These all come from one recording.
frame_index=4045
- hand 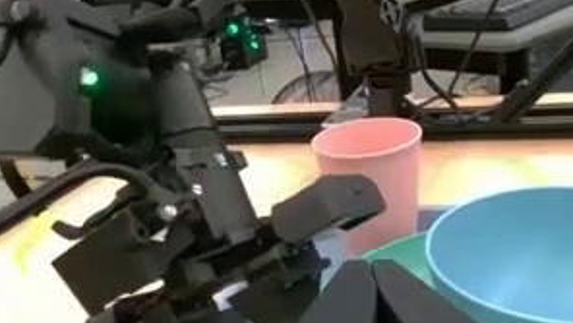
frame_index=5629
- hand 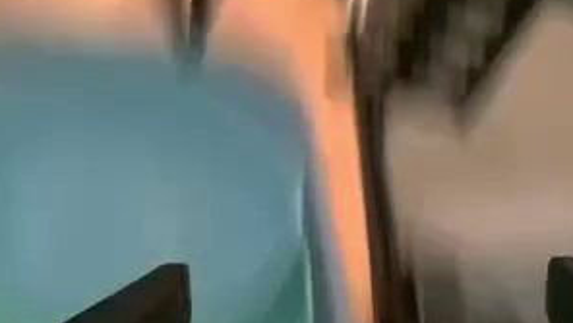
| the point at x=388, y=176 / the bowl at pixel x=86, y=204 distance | 16.9 cm |
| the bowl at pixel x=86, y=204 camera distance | 29.7 cm |
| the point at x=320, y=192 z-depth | 33.1 cm |
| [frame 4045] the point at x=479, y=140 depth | 71.6 cm |
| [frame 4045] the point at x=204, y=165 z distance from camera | 31.8 cm |
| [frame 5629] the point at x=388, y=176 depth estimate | 36.7 cm |
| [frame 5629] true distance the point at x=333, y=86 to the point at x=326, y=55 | 3.0 cm |
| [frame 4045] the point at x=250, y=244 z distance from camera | 30.6 cm |
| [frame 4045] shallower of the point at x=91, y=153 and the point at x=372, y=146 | the point at x=91, y=153 |
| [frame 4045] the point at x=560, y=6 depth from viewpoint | 103.3 cm |
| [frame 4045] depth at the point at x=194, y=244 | 29.6 cm |
